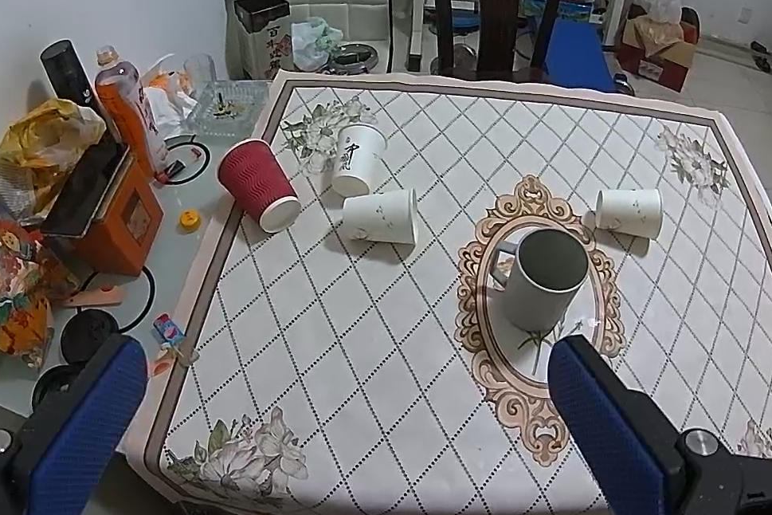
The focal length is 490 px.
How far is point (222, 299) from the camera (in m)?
0.606
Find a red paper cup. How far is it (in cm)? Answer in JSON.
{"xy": [258, 183], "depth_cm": 64.4}
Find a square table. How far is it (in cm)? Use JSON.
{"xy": [381, 371], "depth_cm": 52.5}
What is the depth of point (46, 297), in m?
0.572
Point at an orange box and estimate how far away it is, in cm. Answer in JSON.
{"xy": [109, 212], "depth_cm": 56.4}
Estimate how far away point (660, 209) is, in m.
0.562
